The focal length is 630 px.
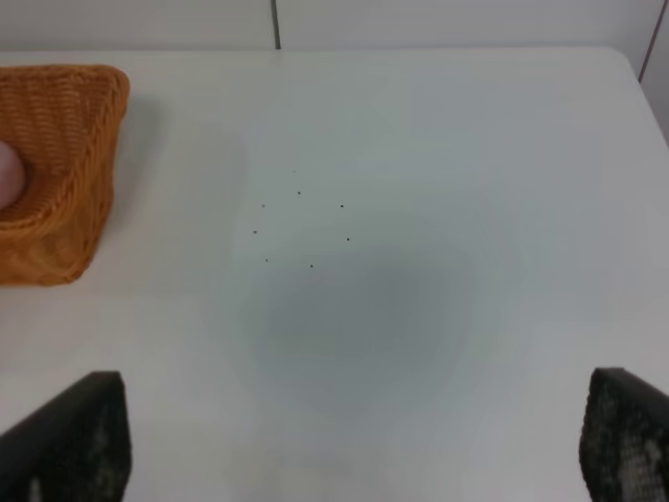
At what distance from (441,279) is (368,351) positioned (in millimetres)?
86

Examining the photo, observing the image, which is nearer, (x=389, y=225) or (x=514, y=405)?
(x=514, y=405)

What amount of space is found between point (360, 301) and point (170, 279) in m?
0.144

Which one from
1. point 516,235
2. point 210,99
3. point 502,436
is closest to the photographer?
point 502,436

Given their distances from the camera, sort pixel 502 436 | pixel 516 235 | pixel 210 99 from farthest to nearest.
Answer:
pixel 210 99 → pixel 516 235 → pixel 502 436

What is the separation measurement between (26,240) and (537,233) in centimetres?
37.4

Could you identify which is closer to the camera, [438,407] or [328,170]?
[438,407]

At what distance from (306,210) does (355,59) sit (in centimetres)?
24.2

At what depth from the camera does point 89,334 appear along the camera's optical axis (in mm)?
449

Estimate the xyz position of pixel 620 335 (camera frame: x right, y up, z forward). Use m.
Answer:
(0.198, -0.058, 0.448)

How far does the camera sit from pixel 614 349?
440 millimetres

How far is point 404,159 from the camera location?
0.574m

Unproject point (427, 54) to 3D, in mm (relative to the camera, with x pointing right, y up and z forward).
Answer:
(98, 213, 693)

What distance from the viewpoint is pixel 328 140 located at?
593mm

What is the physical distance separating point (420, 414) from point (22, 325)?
28.5cm

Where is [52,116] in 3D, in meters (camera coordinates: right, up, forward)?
(-0.241, 0.115, 0.547)

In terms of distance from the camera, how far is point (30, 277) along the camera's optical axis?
46.8 centimetres

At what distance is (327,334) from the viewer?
44.8cm

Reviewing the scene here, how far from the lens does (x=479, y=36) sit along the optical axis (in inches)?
27.61

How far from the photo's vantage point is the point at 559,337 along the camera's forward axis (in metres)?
0.447

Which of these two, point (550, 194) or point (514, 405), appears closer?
point (514, 405)

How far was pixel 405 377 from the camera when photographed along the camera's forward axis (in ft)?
1.395

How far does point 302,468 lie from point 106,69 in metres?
0.353
